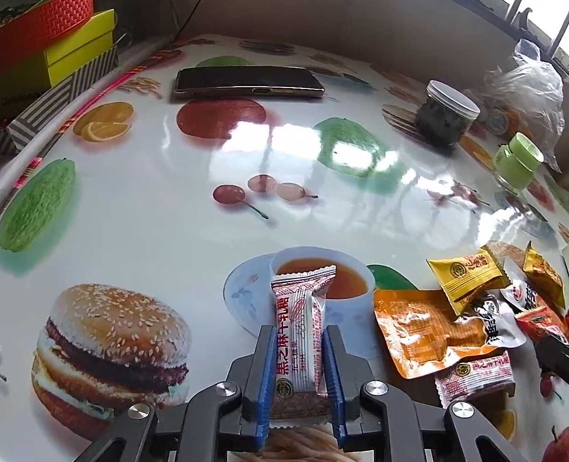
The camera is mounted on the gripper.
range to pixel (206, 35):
42.0 centimetres
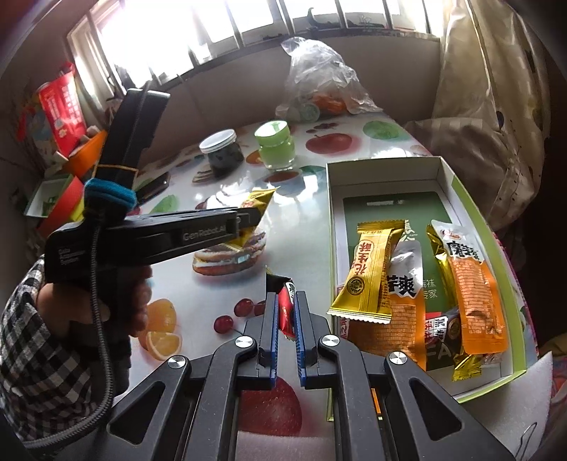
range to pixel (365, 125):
36.4 centimetres
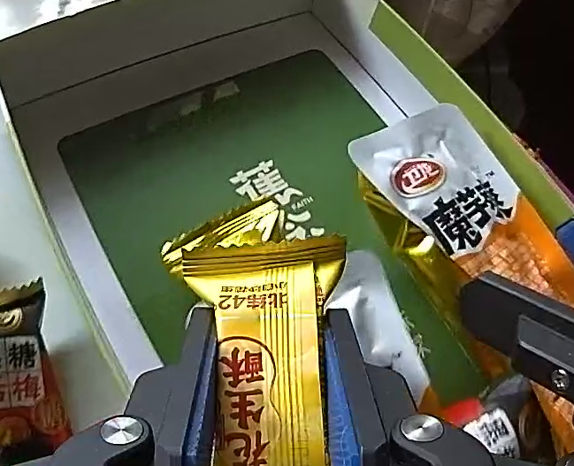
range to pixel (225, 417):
10.3 centimetres
